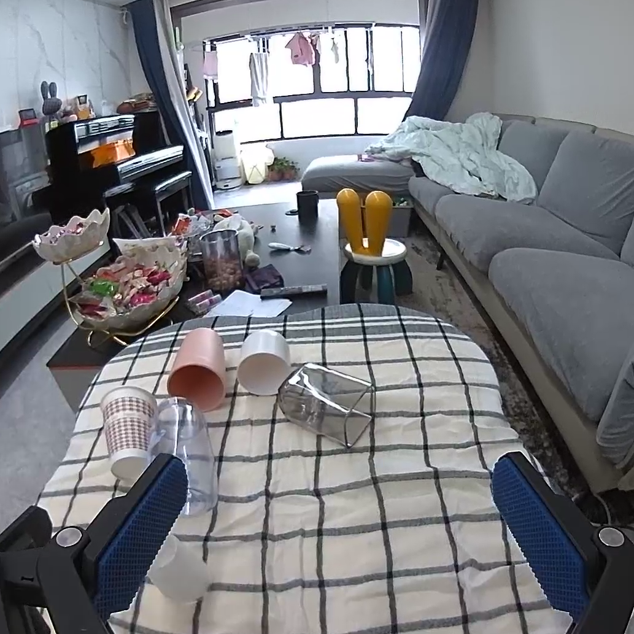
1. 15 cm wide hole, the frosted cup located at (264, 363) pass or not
yes
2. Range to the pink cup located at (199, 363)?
about 42.0 cm
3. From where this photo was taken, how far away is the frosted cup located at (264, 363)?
about 44.8 cm
